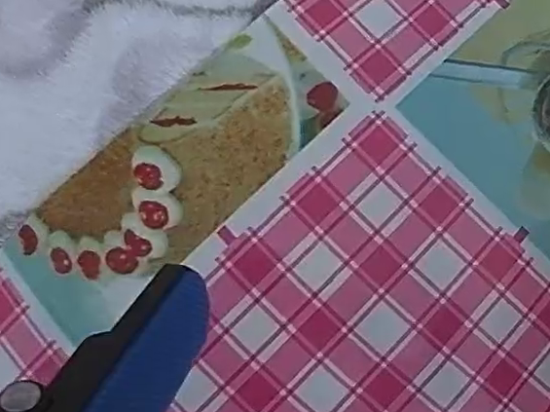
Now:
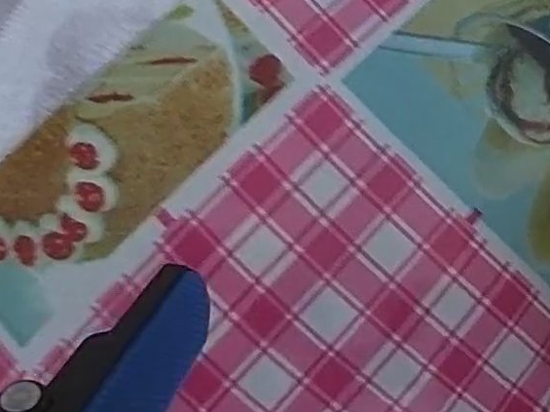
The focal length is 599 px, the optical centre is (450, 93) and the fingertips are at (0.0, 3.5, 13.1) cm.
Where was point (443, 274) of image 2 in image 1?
[491, 290]
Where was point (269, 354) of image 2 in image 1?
[324, 364]
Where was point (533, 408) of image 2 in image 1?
out of view
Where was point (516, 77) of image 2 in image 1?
out of view
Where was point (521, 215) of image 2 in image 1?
out of view
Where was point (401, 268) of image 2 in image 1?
[452, 284]
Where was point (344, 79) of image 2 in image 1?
[397, 105]
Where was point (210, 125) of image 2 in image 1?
[270, 148]
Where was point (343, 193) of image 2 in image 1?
[397, 213]
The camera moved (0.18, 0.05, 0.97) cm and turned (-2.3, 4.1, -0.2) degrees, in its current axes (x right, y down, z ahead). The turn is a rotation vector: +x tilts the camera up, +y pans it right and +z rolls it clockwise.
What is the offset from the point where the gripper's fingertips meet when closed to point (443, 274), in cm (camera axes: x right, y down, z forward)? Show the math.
Same point in image 1: (491, 290)
Lens distortion: too large to triangulate
Estimated depth ≈ 17.2 cm
Right of the camera ≈ -0.2 cm
Down from the camera ≈ 5.4 cm
From the fingertips = (right, down, depth) - fingertips = (-0.2, 5.4, 17.2) - (0.0, 3.5, 13.1) = (-0.2, 1.9, 4.1) cm
Is that point where the fingertips would close? no
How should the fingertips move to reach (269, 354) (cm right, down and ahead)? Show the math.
Same point in image 1: (324, 364)
Lens distortion: large, but it mostly cancels out here
With the camera's turn undone = (324, 364) rotated by (2.3, -4.1, 0.2) degrees = (280, 340)
Disparity in y = 340 - 354 = -14 px
Pixels from centre = 340 - 93 = 247 px
Depth = (focal length × move down - pixels from centre × move ahead) / disparity = (599 × 0.05 - 247 × 0.97) / (-14) = (29.95 - 239.59) / (-14) = -209.64 / (-14) = 15.0 cm
Right of the camera ≈ -5.1 cm
Down from the camera ≈ 7.2 cm
From the fingertips = (right, down, depth) - fingertips = (-5.1, 7.2, 15.0) - (0.0, 3.5, 13.1) = (-5.1, 3.7, 1.9) cm
Is that point where the fingertips would close? no
